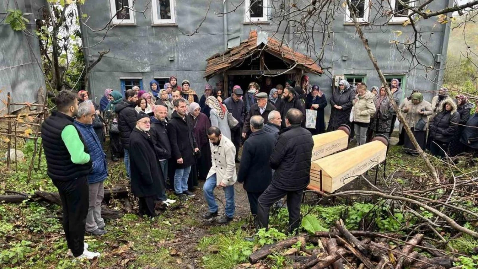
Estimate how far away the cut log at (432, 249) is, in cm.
339.6
